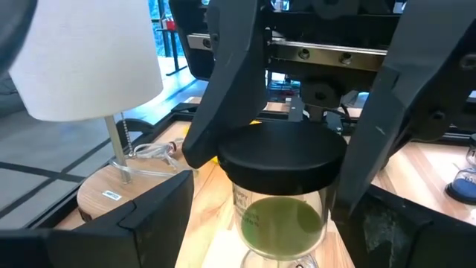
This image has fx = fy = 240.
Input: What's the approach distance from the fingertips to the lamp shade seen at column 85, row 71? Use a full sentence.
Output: Only counting the approach direction, the lamp shade seen at column 85, row 71 is forward of the fingertip plane by 15.1 centimetres.
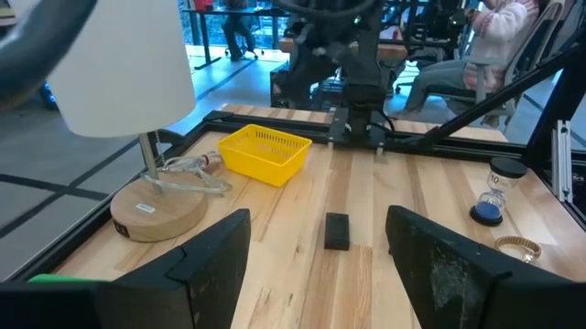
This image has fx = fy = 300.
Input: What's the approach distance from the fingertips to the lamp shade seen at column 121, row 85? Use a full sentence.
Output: Only counting the approach direction, the lamp shade seen at column 121, row 85 is forward of the fingertip plane by 22.9 centimetres.
